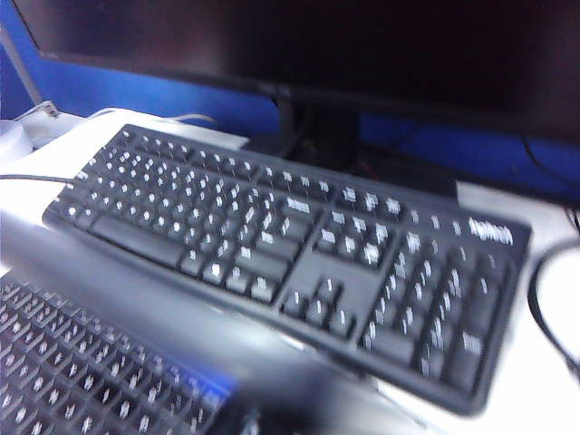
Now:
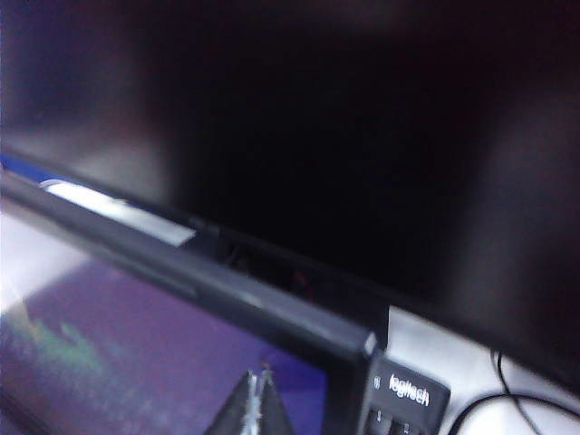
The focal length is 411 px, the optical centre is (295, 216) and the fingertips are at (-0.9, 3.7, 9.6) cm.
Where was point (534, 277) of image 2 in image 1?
out of view
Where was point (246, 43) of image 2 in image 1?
out of view
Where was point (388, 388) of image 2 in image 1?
[470, 234]
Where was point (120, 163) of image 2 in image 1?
[178, 52]
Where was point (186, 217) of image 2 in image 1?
[252, 84]
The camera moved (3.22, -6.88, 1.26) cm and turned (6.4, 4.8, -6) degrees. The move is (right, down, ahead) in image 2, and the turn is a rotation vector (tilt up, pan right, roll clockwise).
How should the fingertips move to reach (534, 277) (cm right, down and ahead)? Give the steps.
In image 1: out of view, so can't triangulate
Estimated depth ≈ 19.5 cm
Right of the camera = (x - centre x) · depth / focal length = (534 - 295) · 19.5 / 411 = 11.3 cm
Down from the camera = (y - centre y) · depth / focal length = (277 - 216) · 19.5 / 411 = 2.9 cm
From the fingertips = (right, down, depth) - fingertips = (11.3, 2.9, 19.5) - (-0.9, 3.7, 9.6) = (12.2, -0.8, 9.9) cm
Between the fingers? no
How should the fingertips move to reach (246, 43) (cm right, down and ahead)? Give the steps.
In image 1: out of view, so can't triangulate
Estimated depth ≈ 19.8 cm
Right of the camera = (x - centre x) · depth / focal length = (246 - 295) · 19.8 / 411 = -2.4 cm
Down from the camera = (y - centre y) · depth / focal length = (43 - 216) · 19.8 / 411 = -8.3 cm
From the fingertips = (right, down, depth) - fingertips = (-2.4, -8.3, 19.8) - (-0.9, 3.7, 9.6) = (-1.5, -12.0, 10.2) cm
Between the fingers? no
